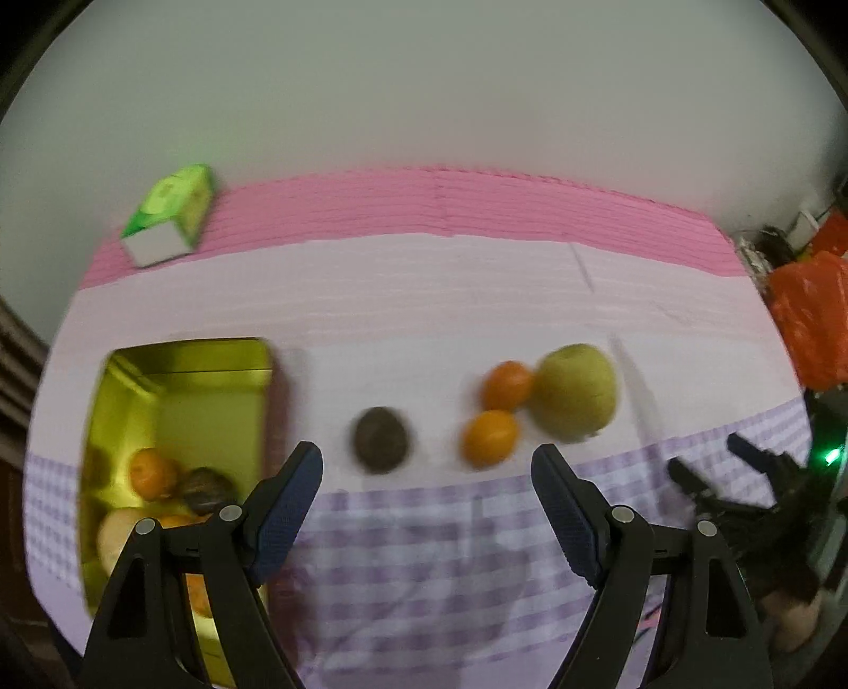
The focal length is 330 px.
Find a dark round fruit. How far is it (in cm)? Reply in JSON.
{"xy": [380, 439], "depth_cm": 20.1}
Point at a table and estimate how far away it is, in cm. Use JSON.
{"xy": [424, 297], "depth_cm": 29.4}
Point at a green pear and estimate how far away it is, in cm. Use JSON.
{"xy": [576, 391], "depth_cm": 20.0}
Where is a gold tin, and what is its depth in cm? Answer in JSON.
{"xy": [212, 392], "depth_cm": 22.5}
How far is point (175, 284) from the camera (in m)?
0.277
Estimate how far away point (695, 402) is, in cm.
27.2
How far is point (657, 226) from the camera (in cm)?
42.5
